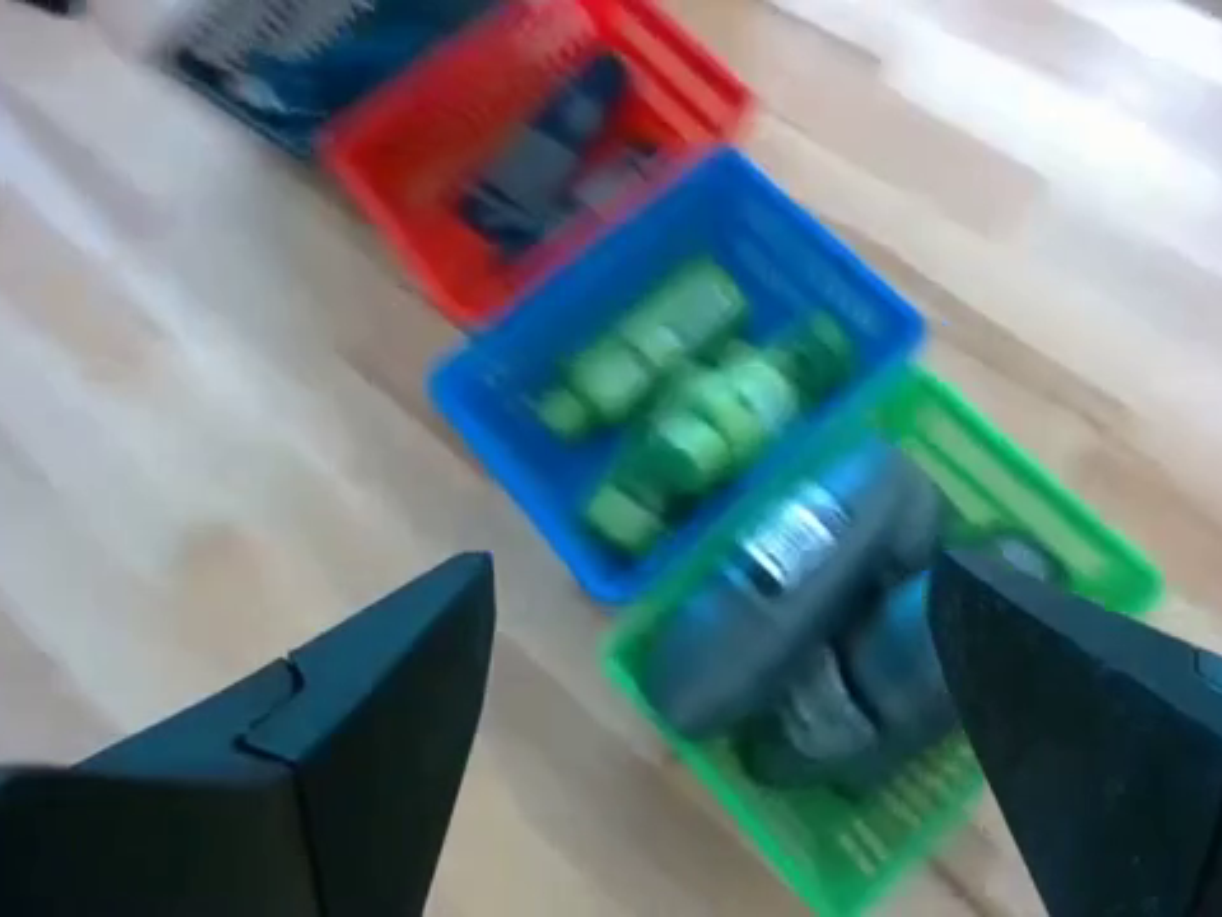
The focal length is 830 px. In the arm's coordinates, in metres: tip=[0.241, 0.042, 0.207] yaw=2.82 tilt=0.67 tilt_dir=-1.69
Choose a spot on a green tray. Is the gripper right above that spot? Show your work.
Green tray: at (841, 844)
Where the gripper would land: (768, 662)
Error right in the picture ≈ 0.021 m
Error up in the picture ≈ -0.058 m
Picture right, in the arm's axes = (cos(yaw), sin(yaw)) = (cos(2.82), sin(2.82)) = (-0.949, 0.316)
Picture up, in the arm's axes = (-sin(yaw), cos(yaw)) = (-0.316, -0.949)
Move = error right × picture right + error up × picture up = 0.021 × (-0.949, 0.316) + (-0.058) × (-0.316, -0.949) = (-0.002, 0.062) m
Goal = tip + move = (0.241, 0.042) + (-0.002, 0.062) = (0.239, 0.104) m
Distance to move = √((-0.002)² + 0.062²) = 0.062 m
Lined up (within 0.02 m)? 0.062 ≥ 0.02, so no
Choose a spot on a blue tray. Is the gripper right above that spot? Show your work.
Blue tray: at (721, 215)
Where the gripper would land: (768, 662)
Error right in the picture ≈ -0.015 m
Error up in the picture ≈ 0.184 m
Picture right, in the arm's axes = (cos(yaw), sin(yaw)) = (cos(2.82), sin(2.82)) = (-0.949, 0.316)
Picture up, in the arm's axes = (-sin(yaw), cos(yaw)) = (-0.316, -0.949)
Move = error right × picture right + error up × picture up = -0.015 × (-0.949, 0.316) + 0.184 × (-0.316, -0.949) = (-0.044, -0.179) m
Goal = tip + move = (0.241, 0.042) + (-0.044, -0.179) = (0.197, -0.137) m
Distance to move = √((-0.044)² + (-0.179)²) = 0.184 m
Lined up (within 0.02 m)? 0.184 ≥ 0.02, so no
